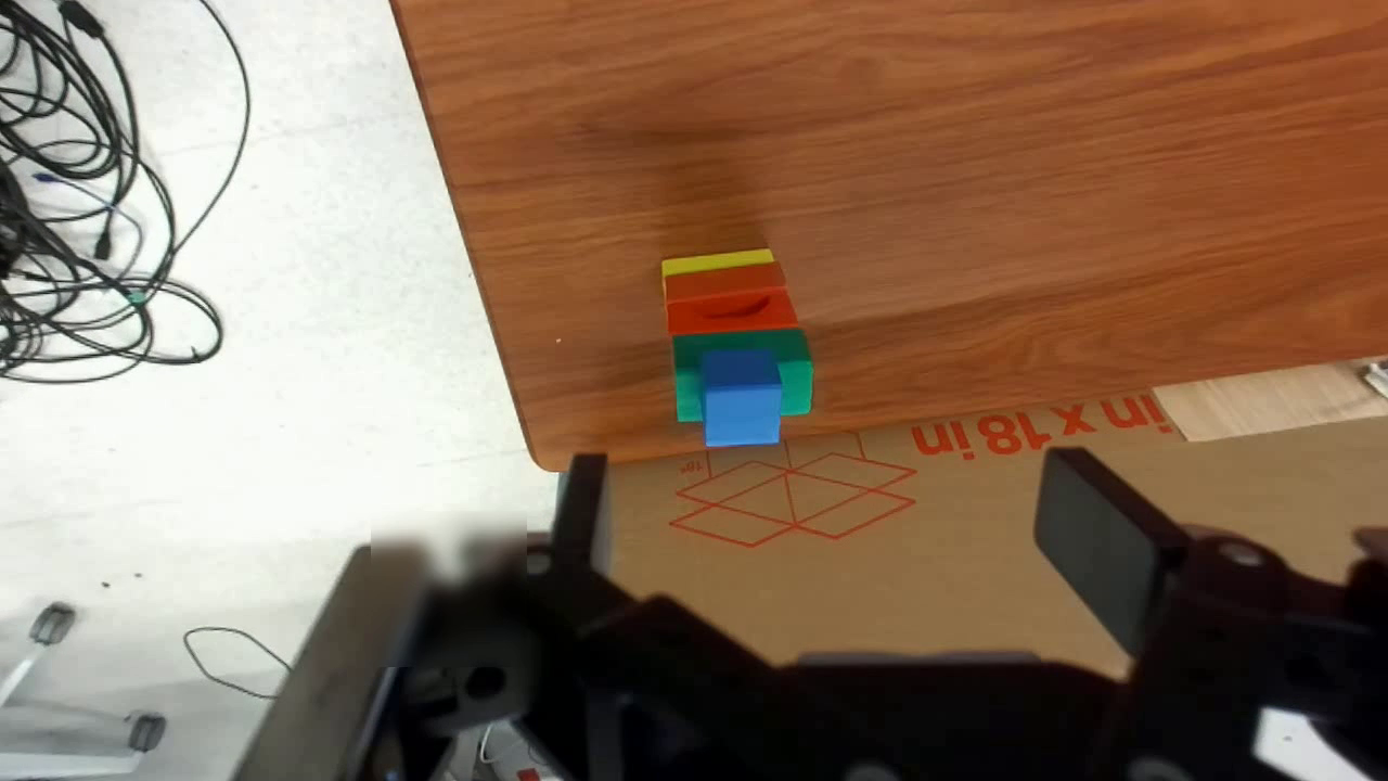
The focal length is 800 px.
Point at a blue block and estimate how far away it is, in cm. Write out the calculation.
Location: (740, 372)
Edge pixels: (739, 350), (744, 444)
Size in the image = √((744 - 739)² + (444 - 350)²) = 94 px
Actual size ≈ 3.9 cm
Distance from the camera = focal length × actual size / size in the image = 800 × 3.9 / 94 = 33.2 cm
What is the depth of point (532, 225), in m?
0.427
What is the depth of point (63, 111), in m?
1.084
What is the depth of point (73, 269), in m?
1.211
